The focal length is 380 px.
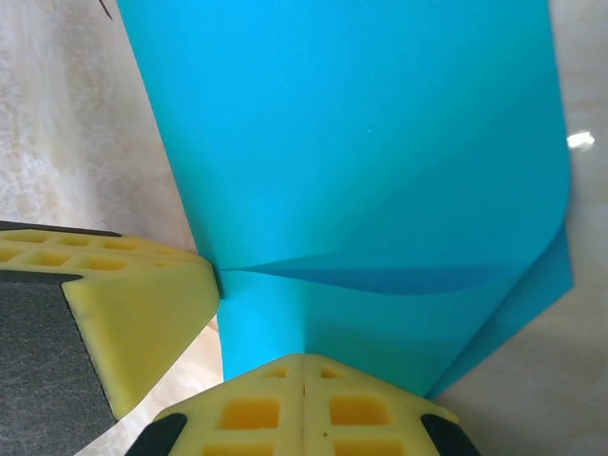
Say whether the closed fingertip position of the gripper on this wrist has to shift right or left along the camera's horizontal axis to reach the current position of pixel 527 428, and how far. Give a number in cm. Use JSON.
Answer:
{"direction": "right", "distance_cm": 3.6}

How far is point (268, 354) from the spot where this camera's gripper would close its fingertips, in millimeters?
15

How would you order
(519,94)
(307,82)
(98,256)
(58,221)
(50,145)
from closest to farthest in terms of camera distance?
(519,94) → (307,82) → (98,256) → (50,145) → (58,221)

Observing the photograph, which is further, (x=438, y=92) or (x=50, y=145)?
(x=50, y=145)

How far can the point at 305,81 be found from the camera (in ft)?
0.237

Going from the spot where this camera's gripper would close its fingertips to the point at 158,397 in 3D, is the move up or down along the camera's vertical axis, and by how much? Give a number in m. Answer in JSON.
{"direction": "down", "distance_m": 0.043}

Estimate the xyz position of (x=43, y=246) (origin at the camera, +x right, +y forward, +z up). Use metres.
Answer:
(-0.066, 0.094, -0.004)

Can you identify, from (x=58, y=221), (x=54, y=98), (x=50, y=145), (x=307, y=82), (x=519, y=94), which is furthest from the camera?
(x=58, y=221)

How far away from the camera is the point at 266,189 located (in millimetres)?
87

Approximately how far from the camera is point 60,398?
0.252 feet

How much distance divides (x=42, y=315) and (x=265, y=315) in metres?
0.050

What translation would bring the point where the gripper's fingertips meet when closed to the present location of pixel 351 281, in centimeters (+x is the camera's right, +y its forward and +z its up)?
(0.9, -1.6, 2.5)

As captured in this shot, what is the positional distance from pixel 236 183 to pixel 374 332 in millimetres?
49

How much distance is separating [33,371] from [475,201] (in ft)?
0.293

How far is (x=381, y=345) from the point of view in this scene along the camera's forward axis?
0.075m

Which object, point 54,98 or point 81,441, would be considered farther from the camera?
point 54,98

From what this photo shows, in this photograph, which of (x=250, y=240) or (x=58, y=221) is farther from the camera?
(x=58, y=221)

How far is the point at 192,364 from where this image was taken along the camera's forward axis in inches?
5.54

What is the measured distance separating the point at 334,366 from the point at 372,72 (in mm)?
60

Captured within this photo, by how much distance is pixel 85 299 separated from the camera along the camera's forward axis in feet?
0.249

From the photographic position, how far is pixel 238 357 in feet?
0.381

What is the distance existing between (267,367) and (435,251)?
4.4 centimetres

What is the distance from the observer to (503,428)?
2.48 inches

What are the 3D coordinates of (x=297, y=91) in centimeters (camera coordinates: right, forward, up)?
(-0.1, 7.4, 2.8)

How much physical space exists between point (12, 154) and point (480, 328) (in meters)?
0.297

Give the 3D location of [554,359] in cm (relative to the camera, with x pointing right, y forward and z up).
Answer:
(3.7, 5.5, -1.9)

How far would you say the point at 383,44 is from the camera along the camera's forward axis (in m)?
0.060
